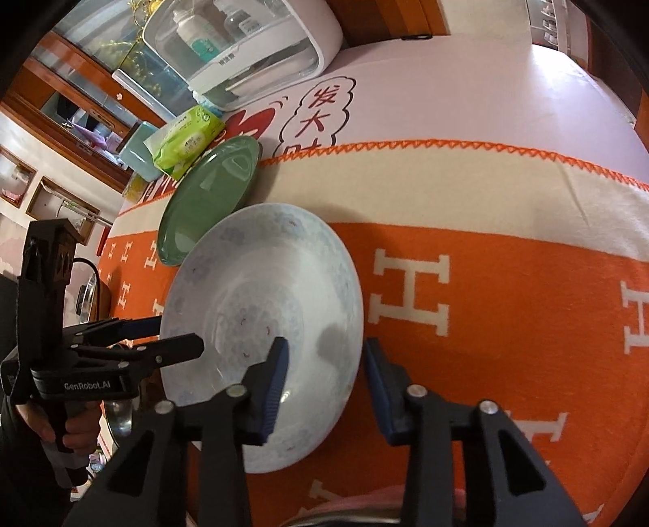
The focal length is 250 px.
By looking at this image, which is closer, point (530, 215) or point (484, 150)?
point (530, 215)

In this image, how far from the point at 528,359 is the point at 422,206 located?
111mm

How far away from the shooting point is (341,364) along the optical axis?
124mm

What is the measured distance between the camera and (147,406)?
144 millimetres

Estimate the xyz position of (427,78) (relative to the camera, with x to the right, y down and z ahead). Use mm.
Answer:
(111, -219, 187)

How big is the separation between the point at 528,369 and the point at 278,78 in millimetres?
447

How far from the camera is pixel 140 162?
1.242 feet

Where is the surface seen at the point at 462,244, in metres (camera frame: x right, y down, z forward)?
(0.078, -0.020, 0.126)

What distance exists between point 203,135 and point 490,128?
398mm

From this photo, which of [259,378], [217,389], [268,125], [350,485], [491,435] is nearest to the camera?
[491,435]

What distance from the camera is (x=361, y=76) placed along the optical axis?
9.25 inches

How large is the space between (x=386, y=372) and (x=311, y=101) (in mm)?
313

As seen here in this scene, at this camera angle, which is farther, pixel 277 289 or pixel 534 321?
pixel 277 289

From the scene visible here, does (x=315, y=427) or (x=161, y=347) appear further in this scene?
(x=161, y=347)

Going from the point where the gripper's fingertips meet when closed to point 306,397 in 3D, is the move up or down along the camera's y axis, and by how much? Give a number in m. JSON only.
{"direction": "down", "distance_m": 0.031}

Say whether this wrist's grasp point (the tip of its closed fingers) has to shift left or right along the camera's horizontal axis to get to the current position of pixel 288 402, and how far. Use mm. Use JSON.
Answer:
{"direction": "left", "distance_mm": 23}

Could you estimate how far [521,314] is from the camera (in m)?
0.10

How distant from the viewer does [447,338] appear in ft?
0.38

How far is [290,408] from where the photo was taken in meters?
0.13

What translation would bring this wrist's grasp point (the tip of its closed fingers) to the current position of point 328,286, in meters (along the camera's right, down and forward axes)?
(0.001, -0.032, 0.014)

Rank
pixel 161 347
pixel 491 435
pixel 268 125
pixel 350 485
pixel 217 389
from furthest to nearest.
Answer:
pixel 268 125
pixel 217 389
pixel 161 347
pixel 350 485
pixel 491 435

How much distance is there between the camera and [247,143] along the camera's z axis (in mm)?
240

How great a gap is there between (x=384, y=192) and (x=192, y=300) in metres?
0.17

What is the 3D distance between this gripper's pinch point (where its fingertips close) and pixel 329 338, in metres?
0.007

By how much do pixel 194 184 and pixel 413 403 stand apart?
341 millimetres

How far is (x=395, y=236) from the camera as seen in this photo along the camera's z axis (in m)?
0.15

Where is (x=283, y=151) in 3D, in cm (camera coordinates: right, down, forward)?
(-4.4, -13.5, 23.4)
